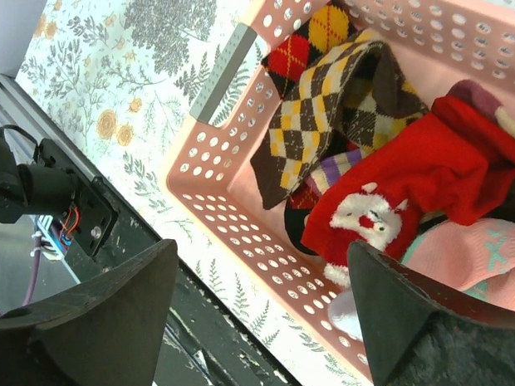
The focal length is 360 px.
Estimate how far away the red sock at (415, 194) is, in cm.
21.7
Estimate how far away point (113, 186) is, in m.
0.463
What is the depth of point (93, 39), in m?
0.492
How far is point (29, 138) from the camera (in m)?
0.506
